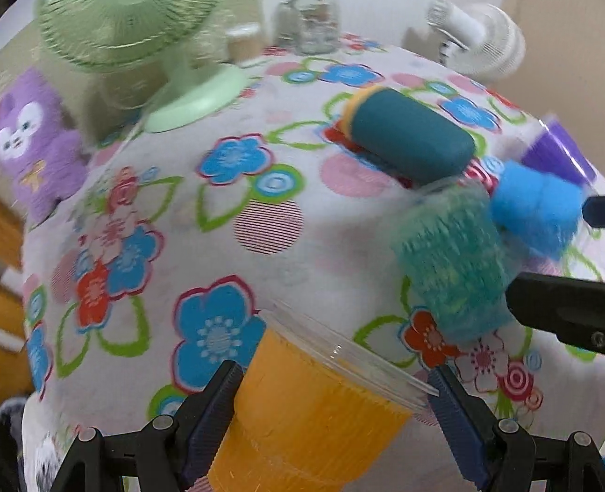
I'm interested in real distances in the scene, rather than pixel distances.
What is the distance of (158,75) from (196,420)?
1.722ft

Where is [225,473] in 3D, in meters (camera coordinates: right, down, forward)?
(-0.030, 0.078, 0.075)

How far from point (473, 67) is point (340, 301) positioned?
0.78 metres

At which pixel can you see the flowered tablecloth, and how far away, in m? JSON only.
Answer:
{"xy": [218, 224], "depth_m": 0.234}

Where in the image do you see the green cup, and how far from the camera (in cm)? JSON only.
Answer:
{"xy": [452, 271], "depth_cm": 13.2}

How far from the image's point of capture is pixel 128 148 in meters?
0.34

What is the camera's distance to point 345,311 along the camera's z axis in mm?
182

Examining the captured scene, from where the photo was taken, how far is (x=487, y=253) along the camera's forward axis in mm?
127

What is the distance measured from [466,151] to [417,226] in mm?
107

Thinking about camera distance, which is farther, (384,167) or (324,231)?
(384,167)

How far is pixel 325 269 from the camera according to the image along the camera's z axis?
200 millimetres

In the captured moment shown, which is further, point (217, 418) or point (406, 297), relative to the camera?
point (406, 297)

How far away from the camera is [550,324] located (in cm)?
5.8

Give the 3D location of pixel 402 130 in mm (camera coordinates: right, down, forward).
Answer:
(76, -94, 206)

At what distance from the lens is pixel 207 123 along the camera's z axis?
32.8cm

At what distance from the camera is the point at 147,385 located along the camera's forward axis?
170 millimetres

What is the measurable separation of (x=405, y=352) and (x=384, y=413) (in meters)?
0.10

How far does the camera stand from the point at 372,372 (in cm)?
7.4

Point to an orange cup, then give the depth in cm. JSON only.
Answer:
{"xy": [302, 430], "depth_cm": 6.9}

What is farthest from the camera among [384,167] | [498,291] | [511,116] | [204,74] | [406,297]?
[204,74]
